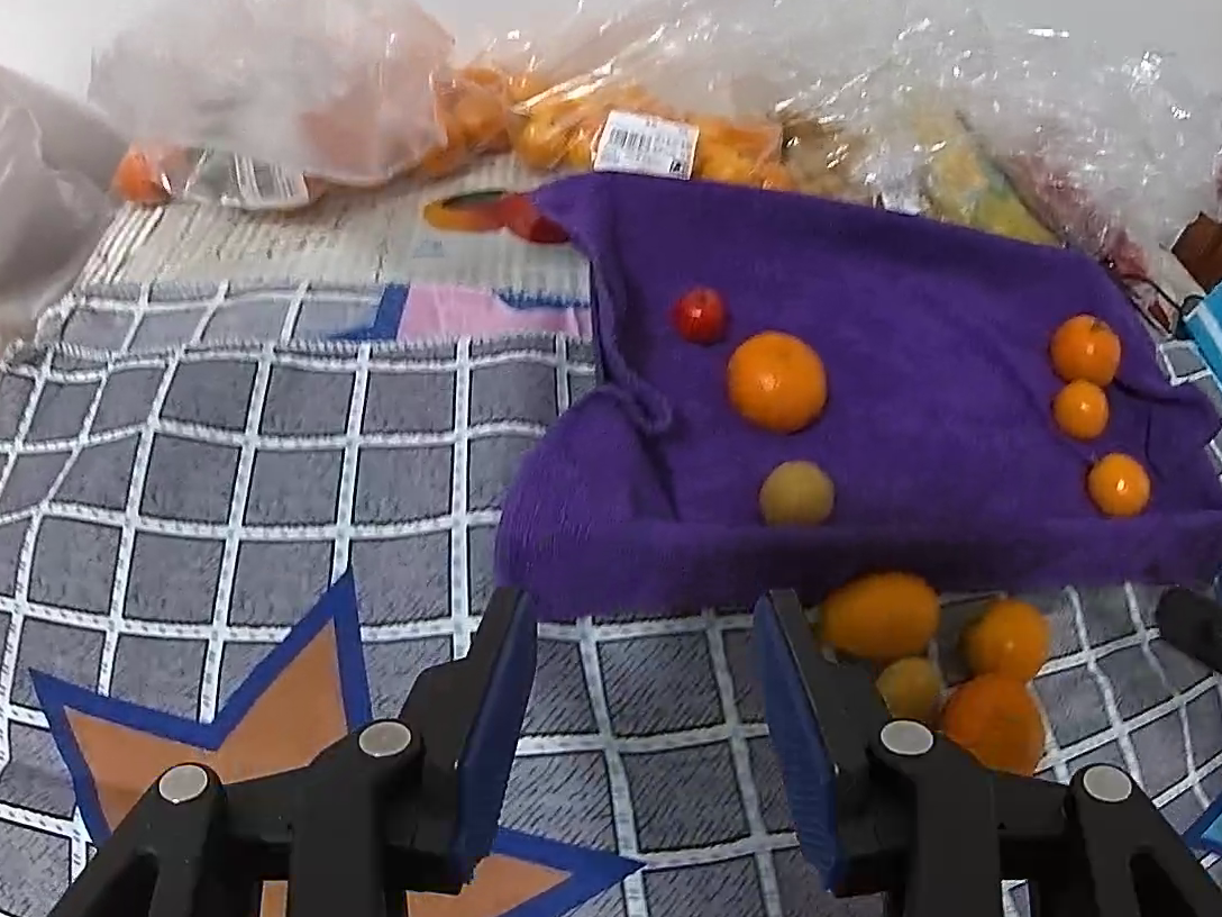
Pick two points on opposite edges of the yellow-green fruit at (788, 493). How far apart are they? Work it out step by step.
Actual size: about 2.7 cm
Edge pixels: (759, 493), (833, 493)
Size in pixels = 833 - 759 = 74 px
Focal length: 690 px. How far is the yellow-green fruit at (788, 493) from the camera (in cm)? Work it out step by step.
Distance from the camera = focal length * actual size / size in pixels = 690 * 2.7 / 74 = 25.2 cm
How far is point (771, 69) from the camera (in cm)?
37.0
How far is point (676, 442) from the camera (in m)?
0.27
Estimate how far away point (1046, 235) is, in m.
0.40
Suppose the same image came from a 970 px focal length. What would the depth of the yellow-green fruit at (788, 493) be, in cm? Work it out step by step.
Distance from the camera = focal length * actual size / size in pixels = 970 * 2.7 / 74 = 35.4 cm
